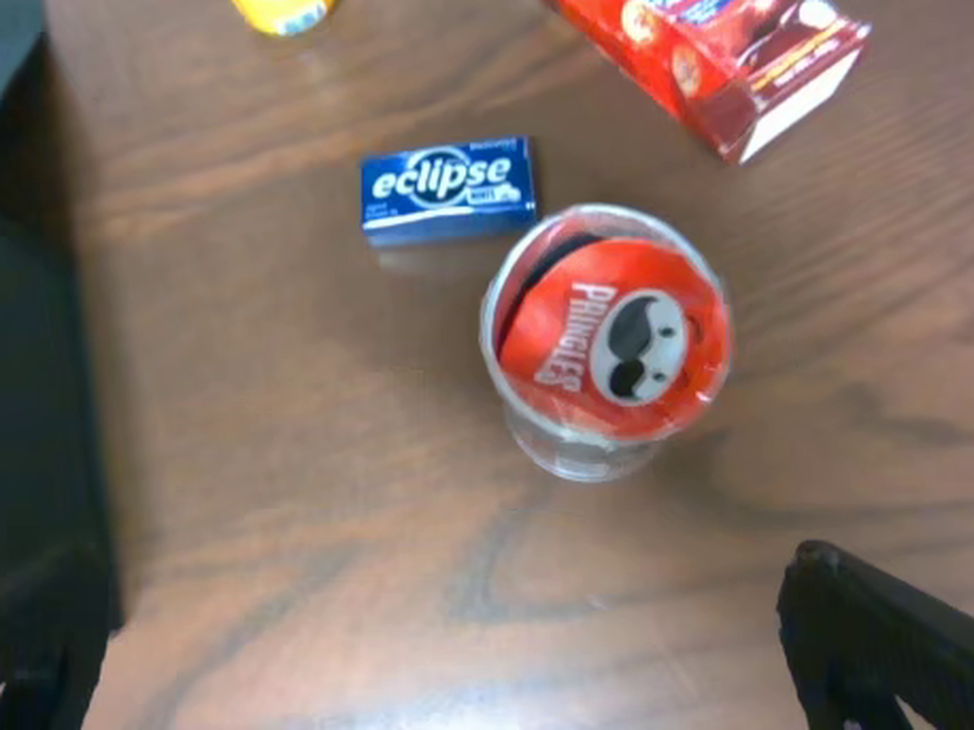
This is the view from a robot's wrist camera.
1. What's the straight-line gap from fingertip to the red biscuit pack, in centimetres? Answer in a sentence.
I estimate 26.7 cm.
